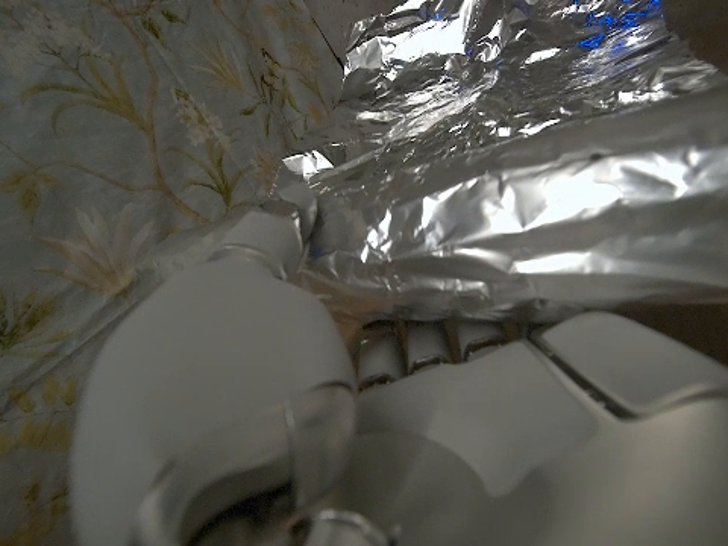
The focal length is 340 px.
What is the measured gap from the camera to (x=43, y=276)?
388 millimetres

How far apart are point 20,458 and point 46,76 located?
388 millimetres

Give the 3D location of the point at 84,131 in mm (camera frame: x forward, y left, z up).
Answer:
(439, 338, 158)

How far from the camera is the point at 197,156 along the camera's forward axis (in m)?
0.547

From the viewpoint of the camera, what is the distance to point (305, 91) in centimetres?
76.8

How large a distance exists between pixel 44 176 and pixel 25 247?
3.01 inches

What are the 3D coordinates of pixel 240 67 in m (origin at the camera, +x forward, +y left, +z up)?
(0.652, 0.226, 0.350)

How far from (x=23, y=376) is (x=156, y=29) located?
47.1 centimetres

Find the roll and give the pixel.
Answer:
[621,213]

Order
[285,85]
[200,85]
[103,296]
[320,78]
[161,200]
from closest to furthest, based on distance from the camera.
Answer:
[103,296] → [161,200] → [200,85] → [285,85] → [320,78]

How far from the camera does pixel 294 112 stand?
727mm

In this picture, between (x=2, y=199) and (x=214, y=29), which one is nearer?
(x=2, y=199)

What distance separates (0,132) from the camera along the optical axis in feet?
1.253

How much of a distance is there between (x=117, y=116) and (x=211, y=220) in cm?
16.1

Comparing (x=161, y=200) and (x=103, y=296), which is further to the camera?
(x=161, y=200)

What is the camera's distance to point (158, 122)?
512 millimetres

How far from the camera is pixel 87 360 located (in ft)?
1.345

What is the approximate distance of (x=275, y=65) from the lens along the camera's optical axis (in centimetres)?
72.0
